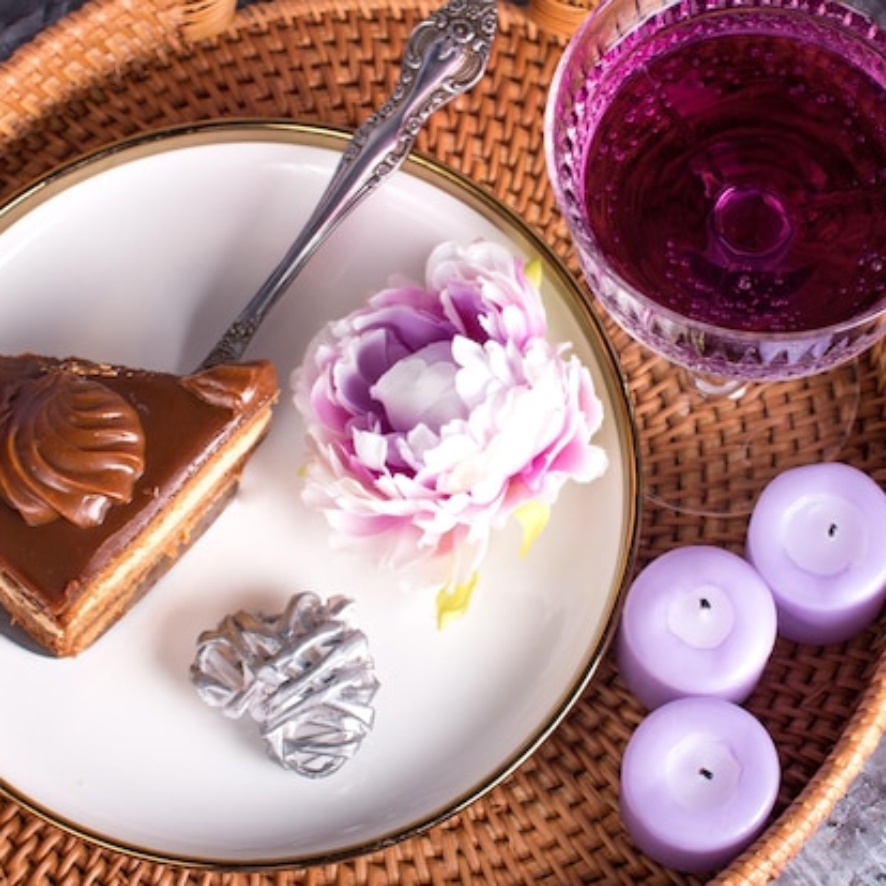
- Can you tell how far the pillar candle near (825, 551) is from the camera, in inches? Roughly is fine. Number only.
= 30
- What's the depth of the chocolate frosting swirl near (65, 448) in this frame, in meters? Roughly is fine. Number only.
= 0.72
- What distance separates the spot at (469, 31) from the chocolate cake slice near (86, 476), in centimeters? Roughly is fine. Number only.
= 18
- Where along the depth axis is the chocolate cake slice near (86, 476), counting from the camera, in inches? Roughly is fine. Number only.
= 28
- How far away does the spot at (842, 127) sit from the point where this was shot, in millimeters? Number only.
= 754
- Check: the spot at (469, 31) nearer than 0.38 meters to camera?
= No
